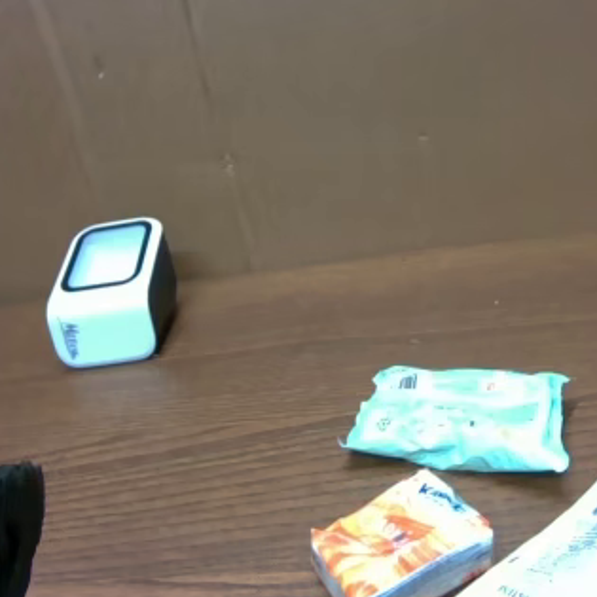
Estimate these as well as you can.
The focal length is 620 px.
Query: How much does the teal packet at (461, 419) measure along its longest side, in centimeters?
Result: Roughly 11.9 cm at its longest.
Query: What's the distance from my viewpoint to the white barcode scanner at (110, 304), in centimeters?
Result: The camera is 51.4 cm from the white barcode scanner at (110, 304).
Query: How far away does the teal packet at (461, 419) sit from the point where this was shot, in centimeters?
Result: About 34.9 cm from the camera.
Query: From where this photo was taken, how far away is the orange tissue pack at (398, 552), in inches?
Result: About 10.7 in from the camera.
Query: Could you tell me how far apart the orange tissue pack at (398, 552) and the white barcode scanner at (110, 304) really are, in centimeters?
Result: About 34.0 cm apart.
